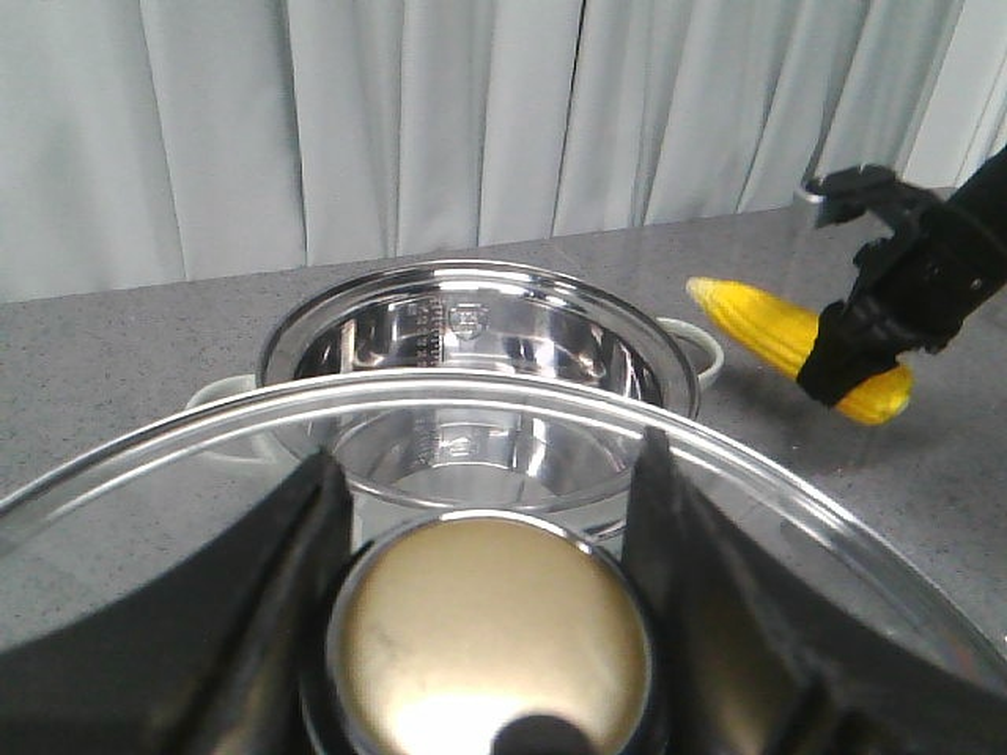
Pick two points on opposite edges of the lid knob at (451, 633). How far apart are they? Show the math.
Physical span: about 3.9 cm
Endpoints: (326, 633), (652, 633)
Apparent span = 652 - 326 = 326 px
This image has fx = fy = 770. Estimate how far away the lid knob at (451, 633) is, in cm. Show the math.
Depth = focal length * physical span / apparent span = 770 * 3.9 / 326 = 9.2 cm
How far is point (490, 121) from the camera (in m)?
0.783
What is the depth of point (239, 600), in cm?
7.7
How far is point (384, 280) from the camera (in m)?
0.497
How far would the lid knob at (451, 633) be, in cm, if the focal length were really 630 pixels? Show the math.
Depth = focal length * physical span / apparent span = 630 * 3.9 / 326 = 7.5 cm
